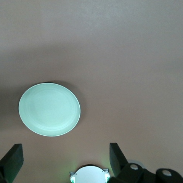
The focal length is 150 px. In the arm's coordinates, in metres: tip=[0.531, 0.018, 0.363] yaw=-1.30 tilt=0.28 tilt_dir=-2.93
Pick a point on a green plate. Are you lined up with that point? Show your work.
Green plate: pixel (49, 109)
Going straight down, the gripper lands at: (73, 68)
Error right in the picture ≈ -0.091 m
Error up in the picture ≈ -0.157 m
Picture right, in the arm's axes = (cos(yaw), sin(yaw)) = (cos(-1.30), sin(-1.30)) = (0.267, -0.964)
Picture up, in the arm's axes = (-sin(yaw), cos(yaw)) = (0.964, 0.267)
Move = error right × picture right + error up × picture up = -0.091 × (0.267, -0.964) + (-0.157) × (0.964, 0.267) = (-0.176, 0.046) m
New position = tip + move = (0.531, 0.018) + (-0.176, 0.046) = (0.355, 0.064) m
Length of the move = √((-0.176)² + 0.046²) = 0.182 m
Lined up (within 0.02 m)? 0.182 ≥ 0.02, so no
